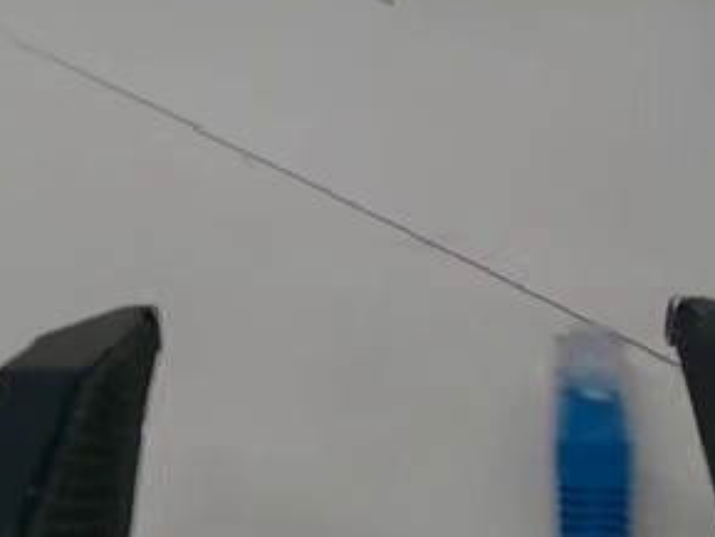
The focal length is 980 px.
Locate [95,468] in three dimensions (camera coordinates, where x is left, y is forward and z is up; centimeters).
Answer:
(2.0, 7.6, -1.6)

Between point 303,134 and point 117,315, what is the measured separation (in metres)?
0.121

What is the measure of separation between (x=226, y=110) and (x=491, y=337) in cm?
8.1

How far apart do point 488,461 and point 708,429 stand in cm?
6.3

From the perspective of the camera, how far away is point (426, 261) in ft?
0.621

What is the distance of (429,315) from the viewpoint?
179 millimetres

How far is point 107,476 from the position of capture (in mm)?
79

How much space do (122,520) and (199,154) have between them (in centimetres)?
13.1

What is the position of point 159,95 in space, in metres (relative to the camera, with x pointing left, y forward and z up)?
(0.045, 0.217, 0.039)

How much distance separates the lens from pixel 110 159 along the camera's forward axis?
0.202 metres

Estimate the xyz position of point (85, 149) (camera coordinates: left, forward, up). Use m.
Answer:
(0.057, 0.203, 0.025)

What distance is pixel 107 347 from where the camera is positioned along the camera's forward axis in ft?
0.273

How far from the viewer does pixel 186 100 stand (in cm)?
21.7

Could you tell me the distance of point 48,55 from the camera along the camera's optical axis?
0.225 m

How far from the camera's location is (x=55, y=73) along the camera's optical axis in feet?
0.722

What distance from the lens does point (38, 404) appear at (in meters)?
0.073
